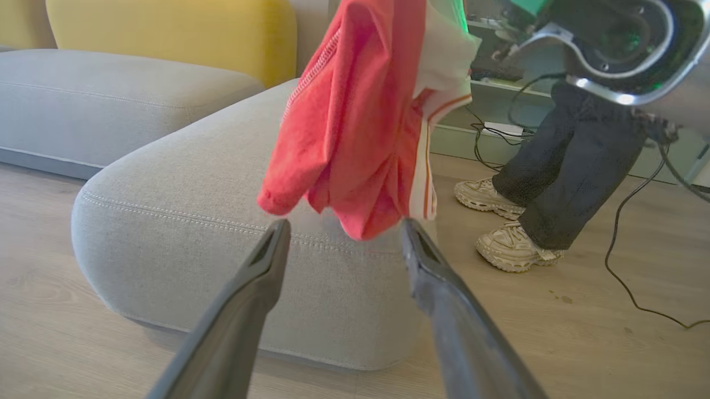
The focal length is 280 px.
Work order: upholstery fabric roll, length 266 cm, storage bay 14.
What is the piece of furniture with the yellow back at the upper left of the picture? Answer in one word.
Sofa
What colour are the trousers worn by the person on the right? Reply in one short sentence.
The trousers are dark grey or black.
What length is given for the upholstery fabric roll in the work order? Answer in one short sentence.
The fabric roll's length is 266 cm.
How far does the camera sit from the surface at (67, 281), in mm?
624
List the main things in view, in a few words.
Red and white garment, sofa, gripper fingers, robot part, person's legs, shoes, cables, floor.
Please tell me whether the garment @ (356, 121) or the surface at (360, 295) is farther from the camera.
surface at (360, 295)
